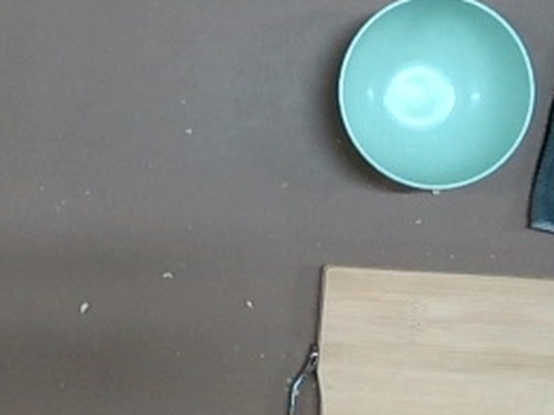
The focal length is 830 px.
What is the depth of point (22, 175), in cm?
60.9
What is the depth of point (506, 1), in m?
0.608
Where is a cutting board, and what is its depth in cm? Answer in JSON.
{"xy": [463, 362], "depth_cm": 60.2}
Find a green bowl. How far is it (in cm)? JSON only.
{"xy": [435, 79], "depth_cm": 59.6}
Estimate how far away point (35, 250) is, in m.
0.610
